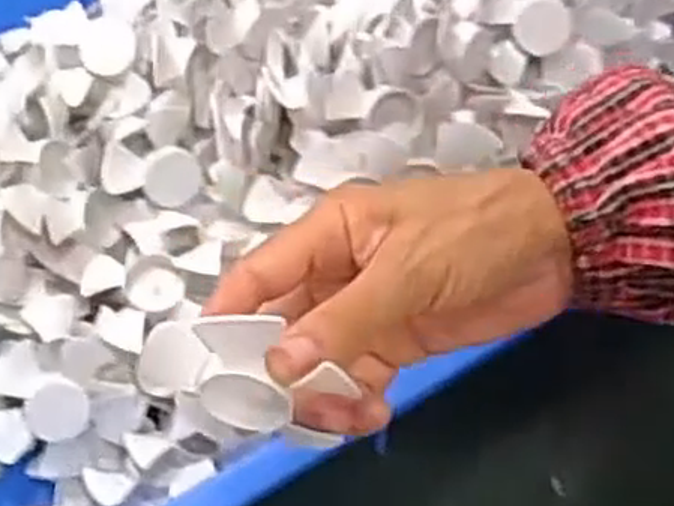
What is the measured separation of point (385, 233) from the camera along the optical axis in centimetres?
35.9

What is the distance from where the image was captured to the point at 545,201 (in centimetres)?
35.0

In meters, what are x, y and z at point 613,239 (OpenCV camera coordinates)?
(0.092, -0.005, 0.350)

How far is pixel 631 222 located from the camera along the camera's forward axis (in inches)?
13.59

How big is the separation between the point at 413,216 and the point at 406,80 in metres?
0.202

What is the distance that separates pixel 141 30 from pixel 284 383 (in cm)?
28.2

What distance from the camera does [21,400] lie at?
49.7cm

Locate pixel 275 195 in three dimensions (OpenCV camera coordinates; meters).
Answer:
(-0.032, -0.030, 0.530)

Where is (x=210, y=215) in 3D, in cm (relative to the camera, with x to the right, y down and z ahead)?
(-6.6, -2.0, 53.2)

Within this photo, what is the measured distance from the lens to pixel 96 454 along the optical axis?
517 millimetres

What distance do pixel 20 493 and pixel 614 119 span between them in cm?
34.8

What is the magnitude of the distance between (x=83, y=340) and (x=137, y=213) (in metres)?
0.073

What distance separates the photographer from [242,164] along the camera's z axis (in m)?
0.520

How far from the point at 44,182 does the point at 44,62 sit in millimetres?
85

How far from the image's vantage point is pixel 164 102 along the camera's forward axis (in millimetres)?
527

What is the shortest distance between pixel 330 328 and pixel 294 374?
0.065 ft

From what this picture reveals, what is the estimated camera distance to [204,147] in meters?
0.542

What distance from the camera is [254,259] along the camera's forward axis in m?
0.361
